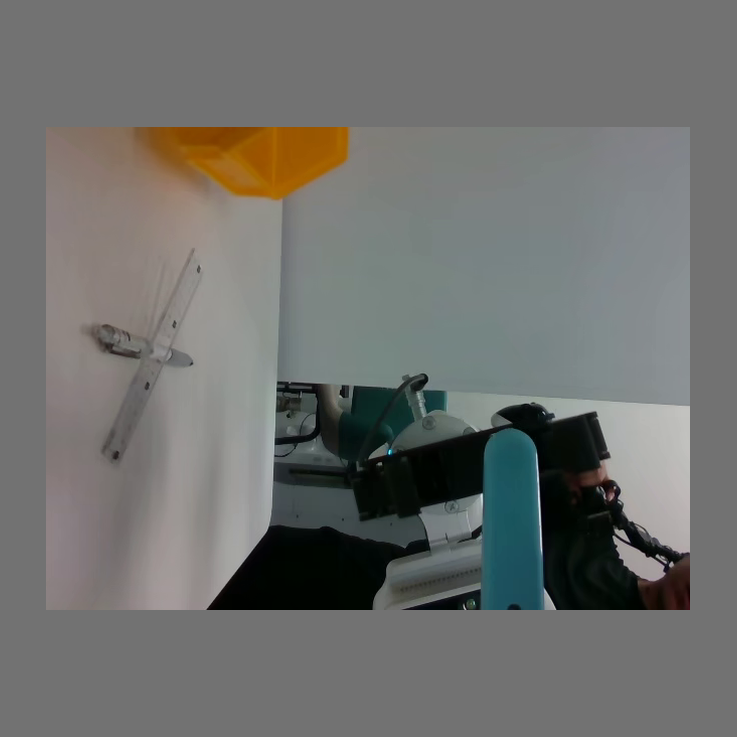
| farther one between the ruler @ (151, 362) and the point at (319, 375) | the point at (319, 375) |
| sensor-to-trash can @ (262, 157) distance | 512 millimeters |
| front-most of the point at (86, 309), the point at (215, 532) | the point at (86, 309) |
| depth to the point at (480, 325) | 820 millimeters |
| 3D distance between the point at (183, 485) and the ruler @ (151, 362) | 133 millimeters |
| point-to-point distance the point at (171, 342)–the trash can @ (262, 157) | 181 millimeters |
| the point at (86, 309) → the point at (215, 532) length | 316 millimeters |
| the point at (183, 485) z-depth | 512 millimeters |
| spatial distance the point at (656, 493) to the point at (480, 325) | 1883 millimeters |
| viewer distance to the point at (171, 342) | 443 millimeters |
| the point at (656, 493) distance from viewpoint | 2350 millimeters |
